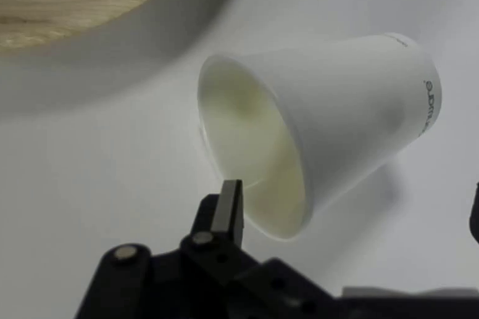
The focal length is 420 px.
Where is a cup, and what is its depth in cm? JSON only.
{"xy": [312, 111], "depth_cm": 14.6}
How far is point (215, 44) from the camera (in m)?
0.20
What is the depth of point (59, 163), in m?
0.18
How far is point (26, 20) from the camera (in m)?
0.16
